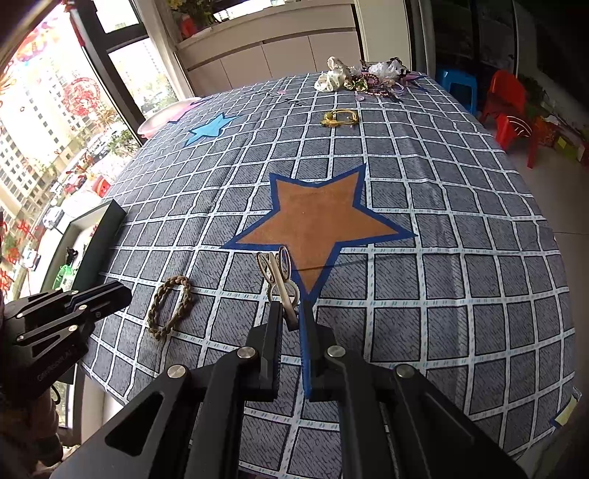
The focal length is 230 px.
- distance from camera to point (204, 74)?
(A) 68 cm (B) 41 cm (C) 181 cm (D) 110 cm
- (D) 110 cm
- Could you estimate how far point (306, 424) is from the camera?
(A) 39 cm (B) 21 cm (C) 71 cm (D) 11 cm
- (D) 11 cm
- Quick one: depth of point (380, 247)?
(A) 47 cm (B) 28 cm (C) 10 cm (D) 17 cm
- (D) 17 cm
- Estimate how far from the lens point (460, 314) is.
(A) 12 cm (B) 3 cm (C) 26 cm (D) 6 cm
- (A) 12 cm
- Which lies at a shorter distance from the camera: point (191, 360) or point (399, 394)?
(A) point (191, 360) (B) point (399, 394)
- (B) point (399, 394)
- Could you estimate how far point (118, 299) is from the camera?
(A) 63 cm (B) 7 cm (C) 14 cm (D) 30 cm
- (C) 14 cm
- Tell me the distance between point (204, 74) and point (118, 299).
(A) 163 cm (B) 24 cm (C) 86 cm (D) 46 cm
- (A) 163 cm
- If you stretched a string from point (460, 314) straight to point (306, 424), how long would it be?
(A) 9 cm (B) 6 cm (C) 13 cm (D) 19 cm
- (C) 13 cm
